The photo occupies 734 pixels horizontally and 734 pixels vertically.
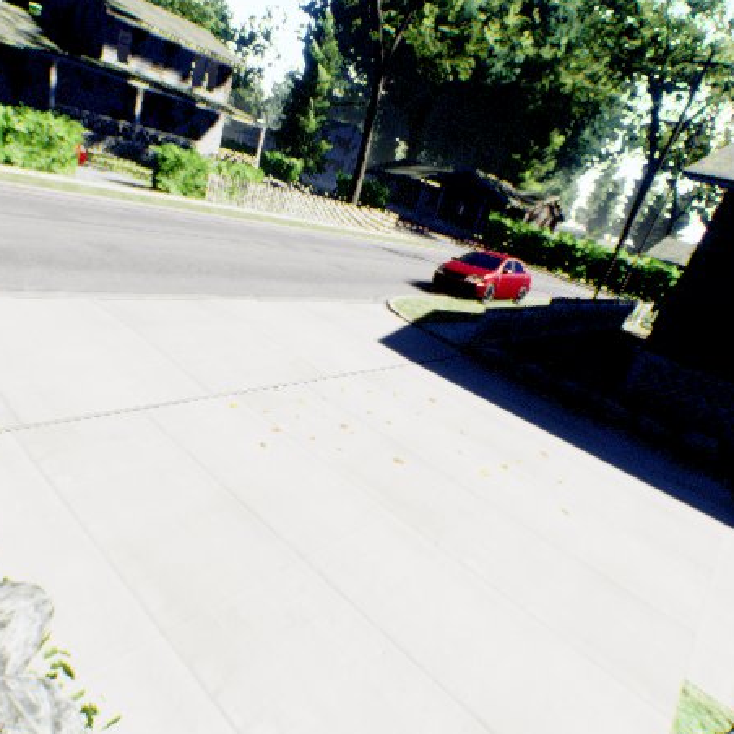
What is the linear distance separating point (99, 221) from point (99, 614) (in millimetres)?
12635

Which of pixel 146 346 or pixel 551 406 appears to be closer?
pixel 146 346

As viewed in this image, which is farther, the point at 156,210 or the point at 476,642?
the point at 156,210

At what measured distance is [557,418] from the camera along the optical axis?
30.7 ft

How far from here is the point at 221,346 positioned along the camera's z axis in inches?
295

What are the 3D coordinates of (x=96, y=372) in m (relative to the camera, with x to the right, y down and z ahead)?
(-3.09, 0.07, 5.64)

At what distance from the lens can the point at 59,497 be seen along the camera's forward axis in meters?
3.74

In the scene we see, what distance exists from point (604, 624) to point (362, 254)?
19036 mm

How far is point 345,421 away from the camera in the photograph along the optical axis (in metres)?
6.58

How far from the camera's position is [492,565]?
15.6 feet

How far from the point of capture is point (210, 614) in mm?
3257

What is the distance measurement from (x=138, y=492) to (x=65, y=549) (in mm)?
810

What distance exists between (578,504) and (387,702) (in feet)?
13.6

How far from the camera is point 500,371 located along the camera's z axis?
11148 mm

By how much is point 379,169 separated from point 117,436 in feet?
219

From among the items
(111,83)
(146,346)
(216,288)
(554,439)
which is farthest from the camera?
(111,83)

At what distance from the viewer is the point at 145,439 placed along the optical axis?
4816 mm

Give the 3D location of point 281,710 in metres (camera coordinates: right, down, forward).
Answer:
(-0.49, 1.94, 2.84)

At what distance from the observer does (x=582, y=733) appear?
3.42 metres

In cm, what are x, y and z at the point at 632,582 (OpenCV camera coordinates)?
(254, 210, 527)

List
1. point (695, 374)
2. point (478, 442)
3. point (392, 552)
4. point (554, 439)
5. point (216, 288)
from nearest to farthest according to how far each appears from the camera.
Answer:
point (392, 552), point (478, 442), point (554, 439), point (216, 288), point (695, 374)

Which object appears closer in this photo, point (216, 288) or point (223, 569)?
point (223, 569)

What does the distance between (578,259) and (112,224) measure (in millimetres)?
38656
